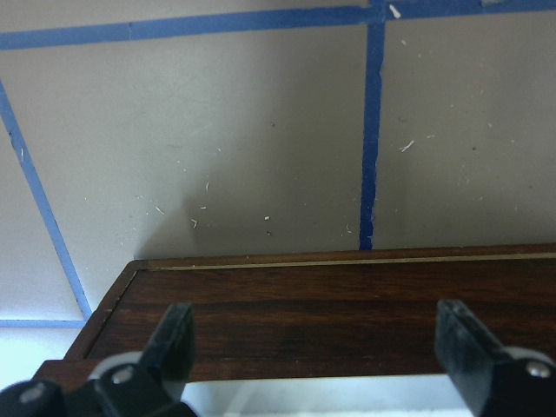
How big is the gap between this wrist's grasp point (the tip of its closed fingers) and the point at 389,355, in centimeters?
7.9

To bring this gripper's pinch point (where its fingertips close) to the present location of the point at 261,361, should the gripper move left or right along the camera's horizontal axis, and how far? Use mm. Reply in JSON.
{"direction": "left", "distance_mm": 24}

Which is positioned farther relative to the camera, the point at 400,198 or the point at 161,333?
the point at 400,198

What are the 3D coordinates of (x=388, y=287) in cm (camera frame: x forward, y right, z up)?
(26.0, 6.6, -5.1)

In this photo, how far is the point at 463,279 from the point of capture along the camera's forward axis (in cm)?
26.0

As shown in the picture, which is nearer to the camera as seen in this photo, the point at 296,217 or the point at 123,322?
the point at 123,322

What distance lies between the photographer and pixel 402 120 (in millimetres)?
247

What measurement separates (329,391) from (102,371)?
117mm

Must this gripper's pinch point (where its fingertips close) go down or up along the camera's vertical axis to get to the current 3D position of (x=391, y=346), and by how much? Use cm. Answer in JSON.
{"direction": "down", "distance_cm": 3.6}

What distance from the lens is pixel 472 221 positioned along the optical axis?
0.277 m

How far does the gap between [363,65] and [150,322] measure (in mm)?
200

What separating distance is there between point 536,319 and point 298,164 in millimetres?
165

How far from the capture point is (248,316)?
249 mm

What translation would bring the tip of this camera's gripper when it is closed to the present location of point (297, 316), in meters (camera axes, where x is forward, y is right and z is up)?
(0.086, -0.004, -0.027)

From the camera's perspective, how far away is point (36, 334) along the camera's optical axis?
36.9 cm

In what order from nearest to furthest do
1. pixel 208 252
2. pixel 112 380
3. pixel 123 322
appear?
pixel 112 380 → pixel 123 322 → pixel 208 252

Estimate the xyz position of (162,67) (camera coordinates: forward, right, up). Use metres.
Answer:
(0.243, -0.073, 0.084)

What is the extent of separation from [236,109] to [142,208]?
0.104 meters

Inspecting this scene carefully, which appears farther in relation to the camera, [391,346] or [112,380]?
[391,346]

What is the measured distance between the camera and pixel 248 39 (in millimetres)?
231

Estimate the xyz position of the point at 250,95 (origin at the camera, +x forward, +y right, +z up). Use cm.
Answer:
(24.7, -2.1, 6.8)

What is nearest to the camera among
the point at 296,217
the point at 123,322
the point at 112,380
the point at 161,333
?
the point at 112,380

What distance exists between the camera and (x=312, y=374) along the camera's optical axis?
192 millimetres

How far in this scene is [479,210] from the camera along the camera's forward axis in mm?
273

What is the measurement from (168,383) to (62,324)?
30.3 cm

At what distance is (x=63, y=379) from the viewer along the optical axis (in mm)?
218

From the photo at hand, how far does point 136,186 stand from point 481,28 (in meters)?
0.235
